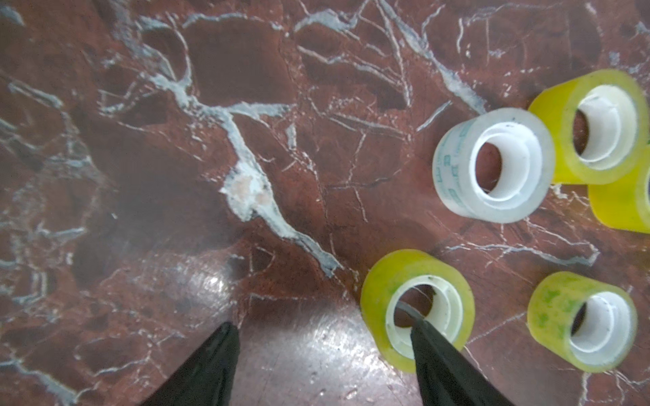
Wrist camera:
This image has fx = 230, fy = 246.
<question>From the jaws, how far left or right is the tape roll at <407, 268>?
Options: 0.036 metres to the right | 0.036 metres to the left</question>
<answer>0.036 metres to the right</answer>
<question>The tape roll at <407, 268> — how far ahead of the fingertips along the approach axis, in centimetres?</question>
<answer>1.4 centimetres</answer>
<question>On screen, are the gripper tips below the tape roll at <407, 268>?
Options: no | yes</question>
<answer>yes</answer>
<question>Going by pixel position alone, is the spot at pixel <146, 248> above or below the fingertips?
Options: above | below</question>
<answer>above</answer>
